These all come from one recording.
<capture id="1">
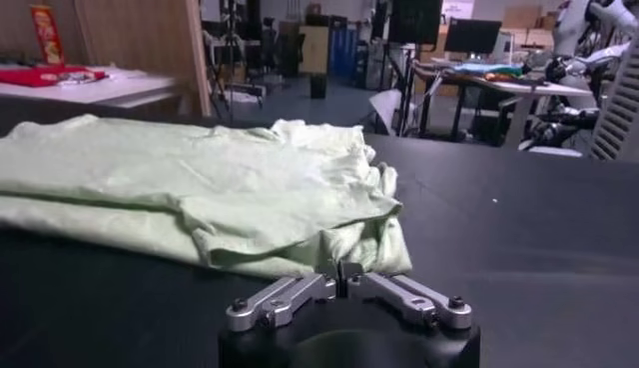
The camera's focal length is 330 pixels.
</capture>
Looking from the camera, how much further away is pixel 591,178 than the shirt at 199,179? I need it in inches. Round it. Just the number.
3
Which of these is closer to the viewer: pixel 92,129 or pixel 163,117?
pixel 92,129
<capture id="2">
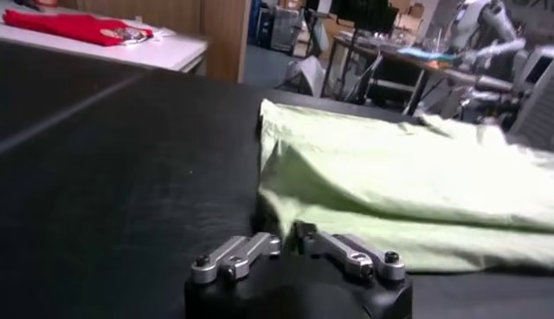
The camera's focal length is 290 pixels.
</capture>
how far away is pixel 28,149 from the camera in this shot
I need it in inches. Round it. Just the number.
11
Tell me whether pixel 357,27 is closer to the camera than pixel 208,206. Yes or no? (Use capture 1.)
no
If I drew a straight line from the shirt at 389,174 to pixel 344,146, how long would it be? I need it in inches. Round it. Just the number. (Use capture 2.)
3
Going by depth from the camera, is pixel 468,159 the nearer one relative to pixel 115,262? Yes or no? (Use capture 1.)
no
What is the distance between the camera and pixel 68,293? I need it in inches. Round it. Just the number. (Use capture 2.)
6
